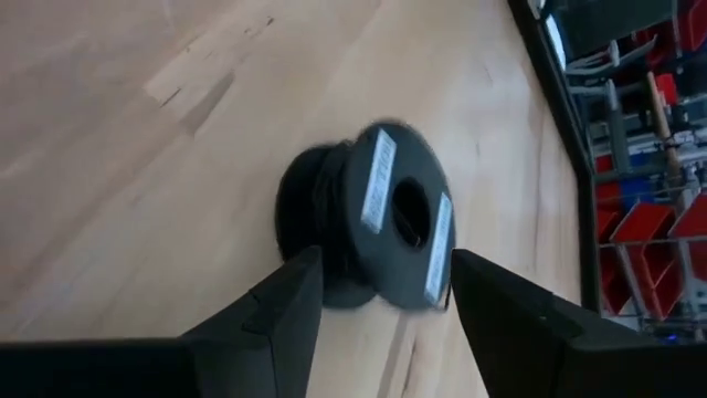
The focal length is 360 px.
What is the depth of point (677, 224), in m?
2.366
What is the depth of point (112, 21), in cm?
9.3
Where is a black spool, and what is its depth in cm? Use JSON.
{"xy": [381, 216], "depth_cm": 11.1}
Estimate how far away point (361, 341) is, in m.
0.143
